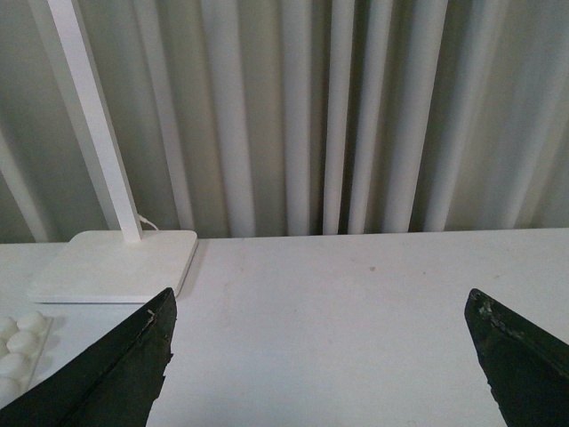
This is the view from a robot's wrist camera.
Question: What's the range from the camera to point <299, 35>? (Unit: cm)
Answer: I'd estimate 48.1 centimeters.

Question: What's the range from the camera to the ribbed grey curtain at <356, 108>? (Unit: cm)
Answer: I'd estimate 54.6 centimeters.

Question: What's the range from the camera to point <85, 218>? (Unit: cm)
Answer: I'd estimate 65.5 centimeters.

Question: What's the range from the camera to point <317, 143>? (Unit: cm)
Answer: I'd estimate 57.7 centimeters.

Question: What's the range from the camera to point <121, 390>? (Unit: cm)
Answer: I'd estimate 7.3 centimeters.

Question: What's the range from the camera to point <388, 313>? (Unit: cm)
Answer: I'd estimate 44.5 centimeters.

